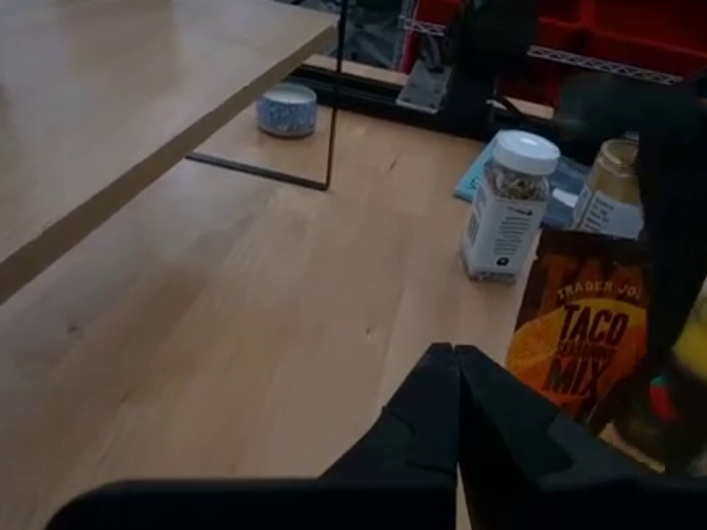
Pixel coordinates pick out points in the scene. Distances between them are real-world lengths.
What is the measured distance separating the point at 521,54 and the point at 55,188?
0.502m

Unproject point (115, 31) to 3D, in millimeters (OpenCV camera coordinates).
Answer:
(-126, -125, 298)

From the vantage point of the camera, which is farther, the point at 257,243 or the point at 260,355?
the point at 257,243

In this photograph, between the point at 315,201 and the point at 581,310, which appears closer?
the point at 581,310

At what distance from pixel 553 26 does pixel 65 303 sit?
5.795 ft

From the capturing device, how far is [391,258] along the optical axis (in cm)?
40.8

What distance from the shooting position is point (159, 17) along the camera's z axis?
0.330 meters

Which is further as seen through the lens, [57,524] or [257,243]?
[257,243]

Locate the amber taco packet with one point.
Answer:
[584, 329]

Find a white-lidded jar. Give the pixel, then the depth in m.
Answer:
(506, 211), 0.359 m

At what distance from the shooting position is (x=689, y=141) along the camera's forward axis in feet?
0.538

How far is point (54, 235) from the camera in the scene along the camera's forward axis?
160 mm

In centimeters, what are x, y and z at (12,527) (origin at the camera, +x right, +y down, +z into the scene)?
(-14.1, 11.0, 23.0)

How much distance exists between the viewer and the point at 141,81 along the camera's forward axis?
249 millimetres

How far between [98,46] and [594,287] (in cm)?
26.8

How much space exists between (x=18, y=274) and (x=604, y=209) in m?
0.337

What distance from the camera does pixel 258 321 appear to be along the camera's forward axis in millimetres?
340

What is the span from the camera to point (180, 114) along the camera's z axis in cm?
22.6

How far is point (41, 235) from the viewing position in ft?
0.510
